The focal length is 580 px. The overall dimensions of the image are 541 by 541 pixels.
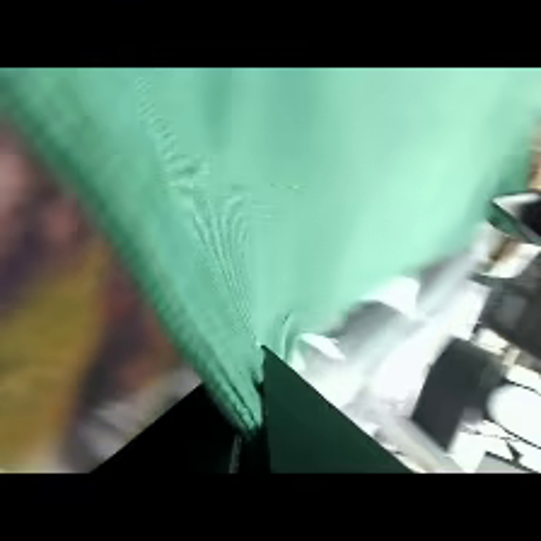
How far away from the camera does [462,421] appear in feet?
2.243

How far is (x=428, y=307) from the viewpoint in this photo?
2.155ft

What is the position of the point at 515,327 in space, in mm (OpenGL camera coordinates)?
(775, -140, -1705)

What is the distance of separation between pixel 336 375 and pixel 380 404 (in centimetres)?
11.4

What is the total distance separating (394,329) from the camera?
580mm

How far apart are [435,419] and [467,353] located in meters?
0.088

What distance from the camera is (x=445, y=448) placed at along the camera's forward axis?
2.272 ft

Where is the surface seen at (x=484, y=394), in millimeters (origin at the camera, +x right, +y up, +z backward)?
(272, -135, -679)

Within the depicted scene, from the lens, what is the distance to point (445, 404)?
2.285 ft

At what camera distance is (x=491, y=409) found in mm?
679

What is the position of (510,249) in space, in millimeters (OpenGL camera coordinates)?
(392, 45, -878)

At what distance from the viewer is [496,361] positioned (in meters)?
0.698

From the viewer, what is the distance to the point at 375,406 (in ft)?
1.921

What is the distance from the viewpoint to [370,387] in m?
0.579
